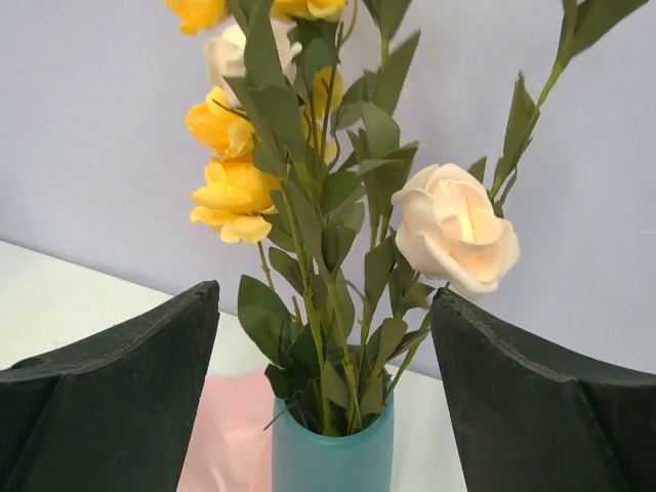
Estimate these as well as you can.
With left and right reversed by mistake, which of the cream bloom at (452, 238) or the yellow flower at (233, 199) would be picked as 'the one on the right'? the yellow flower
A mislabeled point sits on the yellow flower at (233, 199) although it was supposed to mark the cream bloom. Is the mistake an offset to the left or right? left
